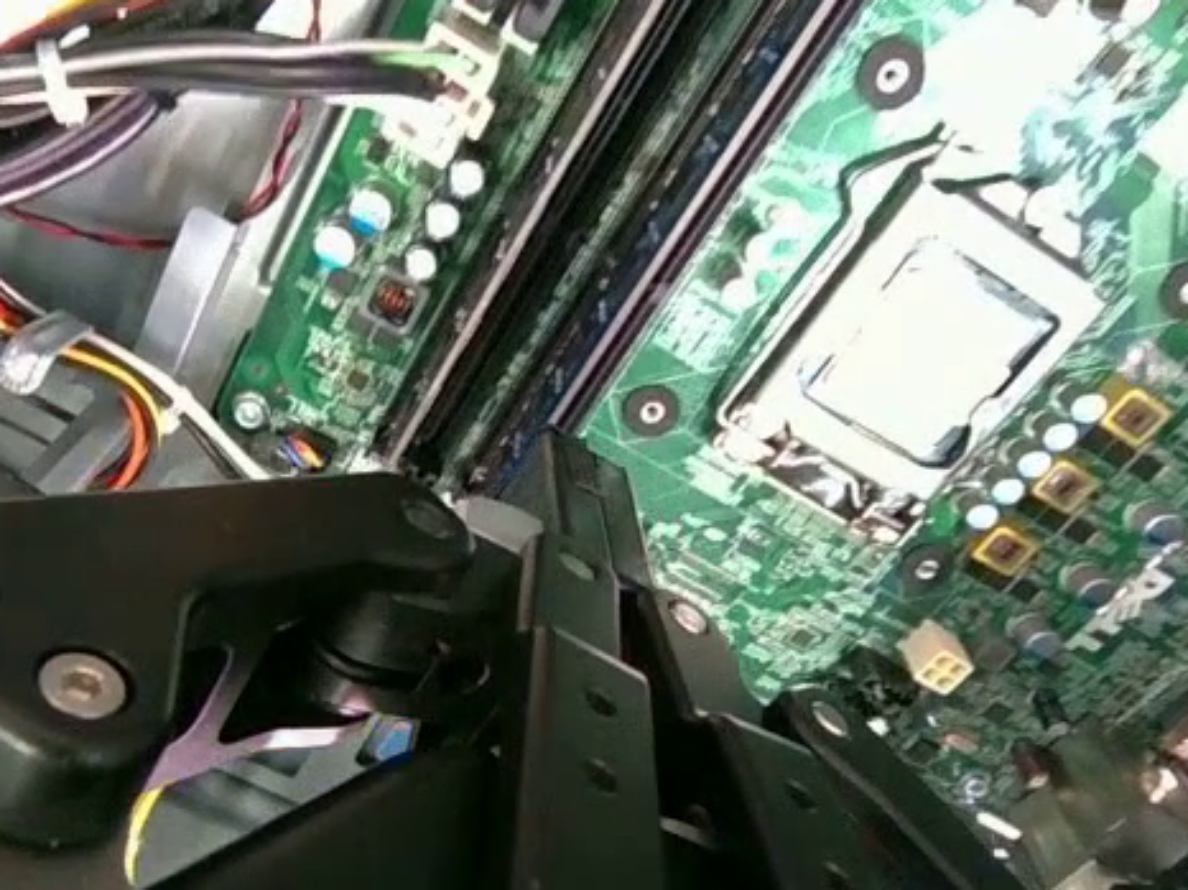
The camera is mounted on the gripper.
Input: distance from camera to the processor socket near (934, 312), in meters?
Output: Close to 0.194 meters.
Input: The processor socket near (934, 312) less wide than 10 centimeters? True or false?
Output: True.
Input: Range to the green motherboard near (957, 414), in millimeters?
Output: Somewhere near 204 millimeters.
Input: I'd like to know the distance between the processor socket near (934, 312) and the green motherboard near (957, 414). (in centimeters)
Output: It's about 2.3 centimeters.
